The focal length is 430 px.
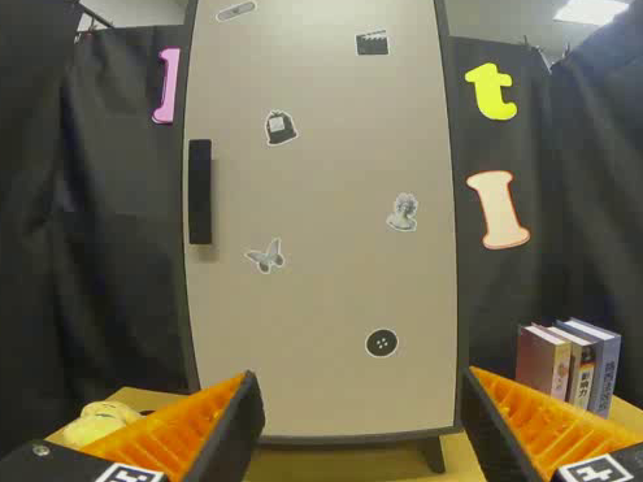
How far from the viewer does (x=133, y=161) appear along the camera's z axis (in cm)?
125.0

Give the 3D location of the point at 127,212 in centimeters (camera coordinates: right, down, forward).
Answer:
(-60.6, -8.8, 123.2)

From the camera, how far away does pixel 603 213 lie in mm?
1099

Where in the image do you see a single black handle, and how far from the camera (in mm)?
(199, 191), 499 mm

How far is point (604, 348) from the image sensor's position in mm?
554

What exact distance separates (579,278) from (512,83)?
876mm

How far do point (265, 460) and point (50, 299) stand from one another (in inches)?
37.81

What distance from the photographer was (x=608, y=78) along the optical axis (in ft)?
3.32

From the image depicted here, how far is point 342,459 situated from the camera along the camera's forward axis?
586mm

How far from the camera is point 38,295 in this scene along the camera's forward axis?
1.10 meters

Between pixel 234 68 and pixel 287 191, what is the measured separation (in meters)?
0.20

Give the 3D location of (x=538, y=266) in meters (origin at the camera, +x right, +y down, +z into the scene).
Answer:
(0.785, 0.126, 1.413)

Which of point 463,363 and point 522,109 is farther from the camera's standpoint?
point 522,109

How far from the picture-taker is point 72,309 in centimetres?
116.9

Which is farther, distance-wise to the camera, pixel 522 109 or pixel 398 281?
pixel 522 109

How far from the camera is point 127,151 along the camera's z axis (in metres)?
1.25

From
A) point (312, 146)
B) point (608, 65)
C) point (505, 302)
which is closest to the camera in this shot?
point (312, 146)

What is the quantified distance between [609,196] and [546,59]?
774 mm
